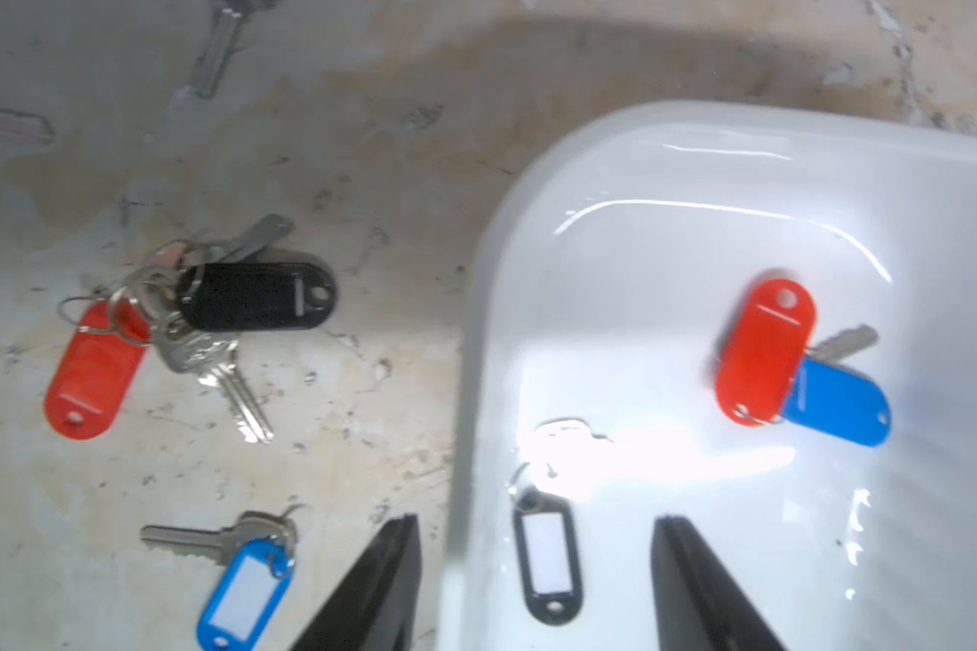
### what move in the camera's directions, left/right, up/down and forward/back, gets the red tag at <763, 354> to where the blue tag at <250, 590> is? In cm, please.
Left by 18.0 cm, down by 8.2 cm, forward by 1.2 cm.

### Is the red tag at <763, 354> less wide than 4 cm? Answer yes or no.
Yes.

